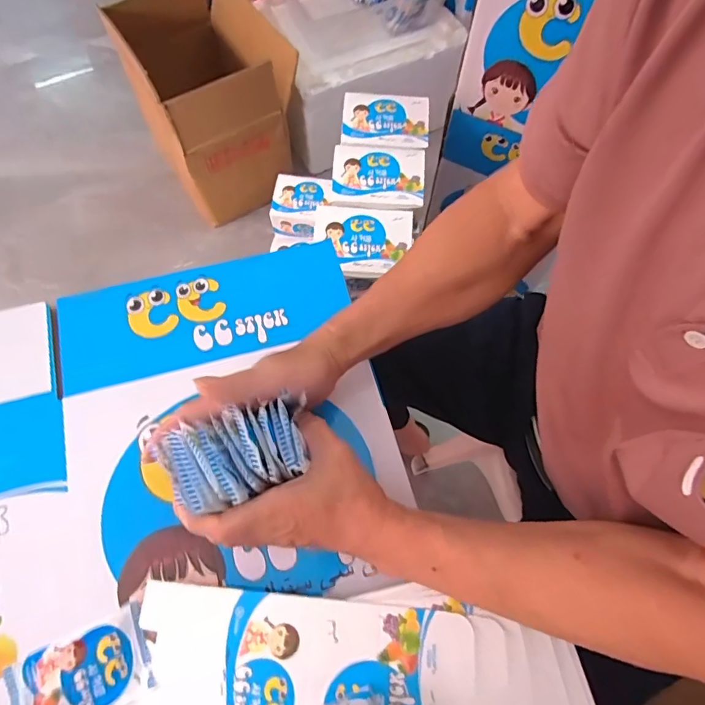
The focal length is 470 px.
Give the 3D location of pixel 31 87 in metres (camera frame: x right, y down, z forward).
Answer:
(-0.937, -0.772, 1.369)

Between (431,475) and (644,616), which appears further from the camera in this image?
(431,475)

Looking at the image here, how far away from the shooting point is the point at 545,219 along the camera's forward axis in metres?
0.39

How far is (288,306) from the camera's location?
0.49m

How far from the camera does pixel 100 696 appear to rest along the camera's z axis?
13.89 inches

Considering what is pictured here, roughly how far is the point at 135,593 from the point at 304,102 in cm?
107.7

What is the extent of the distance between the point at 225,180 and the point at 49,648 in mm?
1000

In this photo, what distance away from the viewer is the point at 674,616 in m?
0.27

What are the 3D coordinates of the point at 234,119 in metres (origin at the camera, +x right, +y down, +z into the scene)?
(-0.254, -0.501, 1.011)

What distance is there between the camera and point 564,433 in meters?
0.39

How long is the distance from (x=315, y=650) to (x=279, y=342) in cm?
27.1

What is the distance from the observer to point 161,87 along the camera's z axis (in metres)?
1.26

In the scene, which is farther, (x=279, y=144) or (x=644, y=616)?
(x=279, y=144)

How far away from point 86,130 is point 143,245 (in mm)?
468

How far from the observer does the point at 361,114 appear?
0.76 meters

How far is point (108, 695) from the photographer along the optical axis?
35.3 centimetres

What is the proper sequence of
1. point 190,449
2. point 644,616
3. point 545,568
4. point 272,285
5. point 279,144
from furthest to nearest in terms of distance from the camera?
1. point 279,144
2. point 272,285
3. point 190,449
4. point 545,568
5. point 644,616

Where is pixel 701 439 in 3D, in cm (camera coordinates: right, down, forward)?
(17.4, 4.3, 23.4)

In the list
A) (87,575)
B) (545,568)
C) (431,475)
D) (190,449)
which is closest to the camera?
(545,568)

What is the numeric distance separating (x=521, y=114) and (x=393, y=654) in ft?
2.52

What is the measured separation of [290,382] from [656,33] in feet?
0.96

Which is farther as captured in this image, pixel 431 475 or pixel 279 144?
pixel 279 144

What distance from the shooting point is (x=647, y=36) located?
0.23 metres
